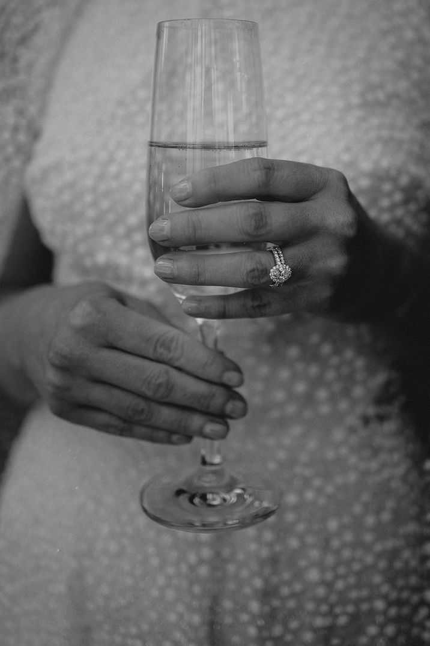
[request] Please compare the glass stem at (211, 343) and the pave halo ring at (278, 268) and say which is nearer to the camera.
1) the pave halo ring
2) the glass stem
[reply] 1)
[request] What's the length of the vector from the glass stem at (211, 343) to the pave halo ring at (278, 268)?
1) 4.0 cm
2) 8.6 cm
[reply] 2)
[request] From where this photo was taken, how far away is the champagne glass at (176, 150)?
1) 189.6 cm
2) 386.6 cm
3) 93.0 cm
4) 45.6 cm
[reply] 4)
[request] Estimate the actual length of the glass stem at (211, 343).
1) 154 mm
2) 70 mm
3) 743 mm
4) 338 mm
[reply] 2)
